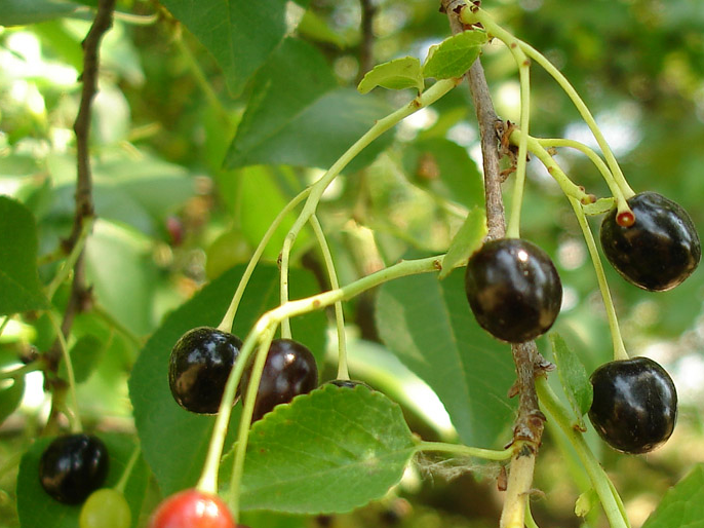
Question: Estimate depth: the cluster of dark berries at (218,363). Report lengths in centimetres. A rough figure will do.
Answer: That's 12 cm.

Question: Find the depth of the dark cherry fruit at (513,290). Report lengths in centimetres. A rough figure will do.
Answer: 11 cm from the camera.

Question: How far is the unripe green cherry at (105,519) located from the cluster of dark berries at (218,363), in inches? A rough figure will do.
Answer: I get 1 in.

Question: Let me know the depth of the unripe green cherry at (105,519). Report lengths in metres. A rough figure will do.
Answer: 0.14 m, roughly.

